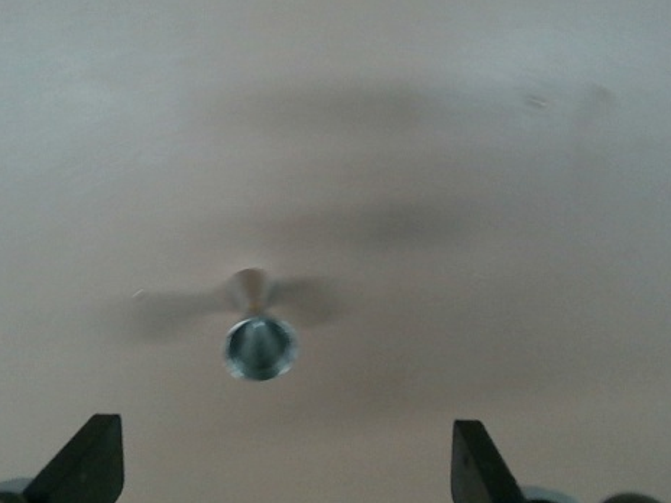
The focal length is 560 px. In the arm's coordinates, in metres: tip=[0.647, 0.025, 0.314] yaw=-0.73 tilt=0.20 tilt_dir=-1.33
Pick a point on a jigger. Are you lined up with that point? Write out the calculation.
Jigger: pixel (261, 341)
Where the gripper would land: (246, 234)
Error right in the image ≈ 0.004 m
Error up in the image ≈ -0.055 m
Image right, in the arm's axes = (cos(yaw), sin(yaw)) = (cos(-0.73), sin(-0.73)) = (0.745, -0.667)
Image up, in the arm's axes = (-sin(yaw), cos(yaw)) = (0.667, 0.745)
Move = error right × image right + error up × image up = 0.004 × (0.745, -0.667) + (-0.055) × (0.667, 0.745) = (-0.034, -0.044) m
Goal = tip + move = (0.647, 0.025) + (-0.034, -0.044) = (0.613, -0.019) m
Distance to move = √((-0.034)² + (-0.044)²) = 0.056 m
Lined up (within 0.02 m)? 0.056 ≥ 0.02, so no
